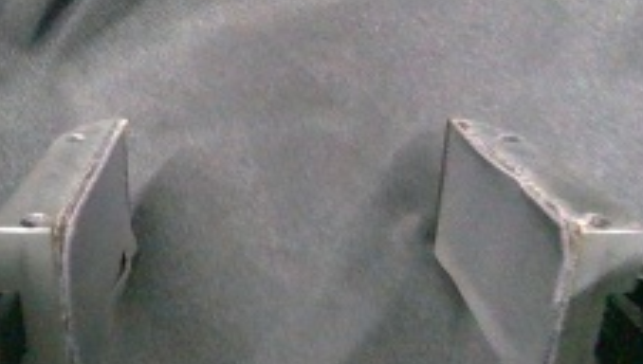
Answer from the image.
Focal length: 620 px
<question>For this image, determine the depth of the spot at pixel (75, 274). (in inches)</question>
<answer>2.8 inches.</answer>
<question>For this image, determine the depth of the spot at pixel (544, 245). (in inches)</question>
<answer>3.1 inches.</answer>
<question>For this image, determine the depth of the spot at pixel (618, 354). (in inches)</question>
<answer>3.0 inches.</answer>
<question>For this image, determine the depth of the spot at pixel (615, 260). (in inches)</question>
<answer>2.9 inches.</answer>
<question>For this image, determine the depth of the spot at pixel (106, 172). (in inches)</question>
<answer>3.3 inches.</answer>
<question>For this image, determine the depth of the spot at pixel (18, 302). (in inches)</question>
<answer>2.7 inches.</answer>
